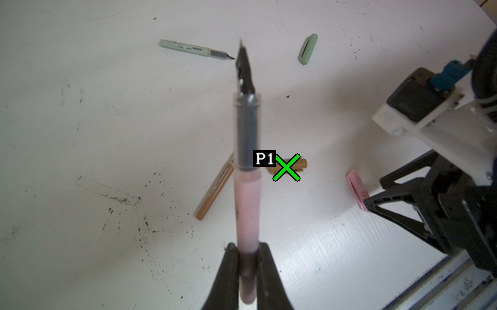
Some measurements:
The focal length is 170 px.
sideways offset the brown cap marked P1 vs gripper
Looks like 5.5 cm right.
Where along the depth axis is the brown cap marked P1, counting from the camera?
It's 24.5 cm away.
